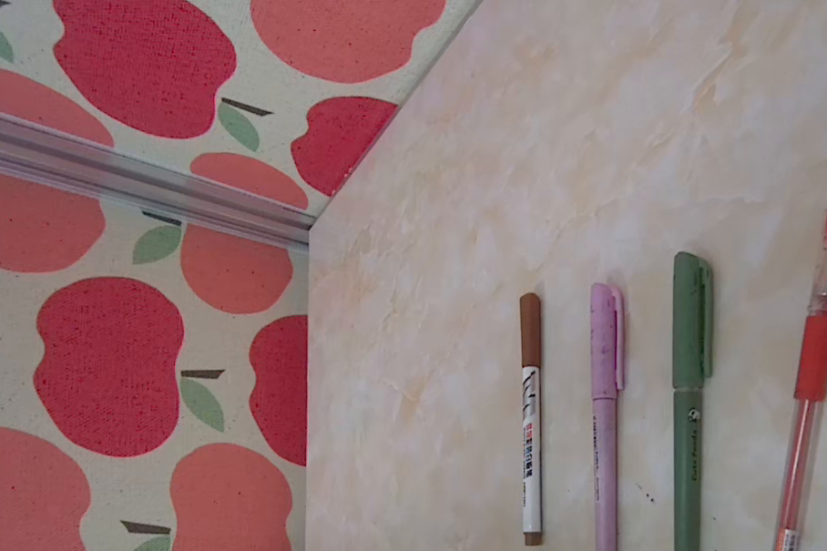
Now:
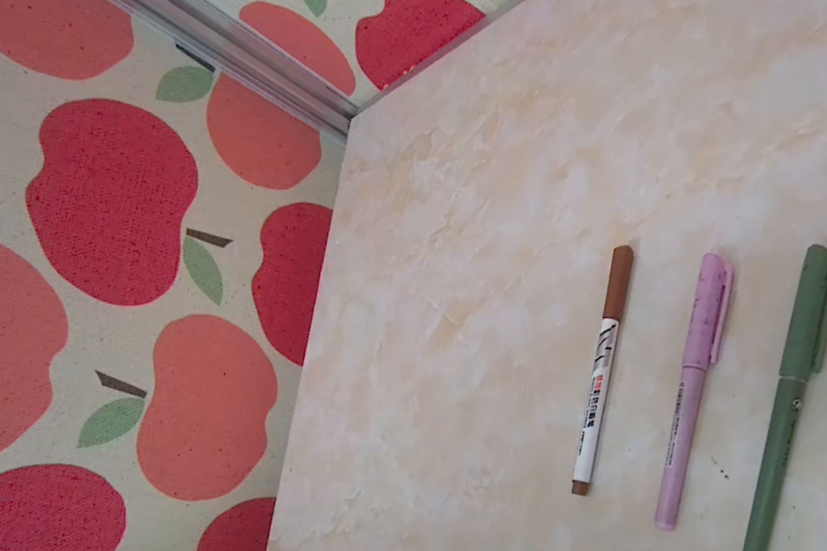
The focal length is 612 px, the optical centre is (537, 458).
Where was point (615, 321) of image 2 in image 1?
[534, 368]
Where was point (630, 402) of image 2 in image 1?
[562, 443]
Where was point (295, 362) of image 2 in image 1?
[301, 466]
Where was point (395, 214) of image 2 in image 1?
[353, 309]
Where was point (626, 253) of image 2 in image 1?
[532, 299]
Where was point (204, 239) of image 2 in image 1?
[198, 375]
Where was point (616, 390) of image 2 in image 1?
[548, 434]
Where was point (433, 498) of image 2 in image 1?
out of view
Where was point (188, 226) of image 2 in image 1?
[182, 368]
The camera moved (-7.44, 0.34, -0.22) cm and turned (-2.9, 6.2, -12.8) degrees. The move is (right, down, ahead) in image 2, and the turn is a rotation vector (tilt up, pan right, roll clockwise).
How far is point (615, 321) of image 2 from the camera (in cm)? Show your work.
Match in image 1: (534, 368)
Lens distortion: small, but non-square pixels can throw off triangulation
Estimated depth ≈ 36.6 cm
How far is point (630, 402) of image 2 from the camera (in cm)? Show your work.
Match in image 1: (562, 443)
Lens distortion: small
Without the rotation = (562, 443) rotated by (2.9, -6.2, 12.8) degrees = (502, 411)
Parallax in x = 502 - 630 = -128 px
Pixels from centre = 502 - 537 = -35 px
Depth = (focal length · move right - pixels from centre · move ahead) / parallax = (612 · (-7.44) - (-35) · (-0.22)) / (-128) = (-4553.28 - 7.7) / (-128) = -4560.98 / (-128) = 35.6 cm
